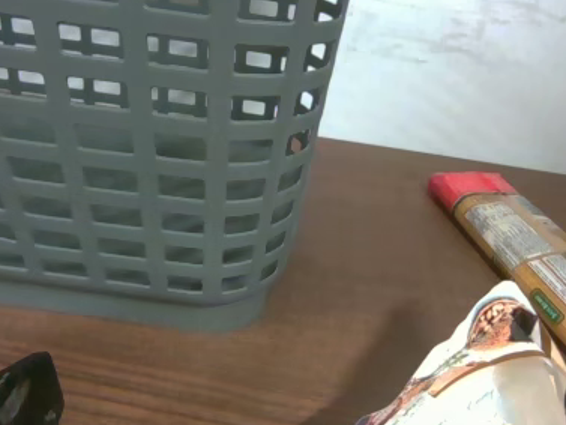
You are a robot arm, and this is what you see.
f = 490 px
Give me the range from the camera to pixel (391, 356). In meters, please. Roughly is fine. around 0.32m
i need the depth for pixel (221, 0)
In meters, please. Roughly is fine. around 0.18m
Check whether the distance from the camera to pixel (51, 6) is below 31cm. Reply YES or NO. YES
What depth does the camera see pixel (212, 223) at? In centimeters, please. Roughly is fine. around 26cm
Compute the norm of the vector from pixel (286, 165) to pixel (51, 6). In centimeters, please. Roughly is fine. around 12cm
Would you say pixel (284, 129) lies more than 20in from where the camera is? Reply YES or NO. NO
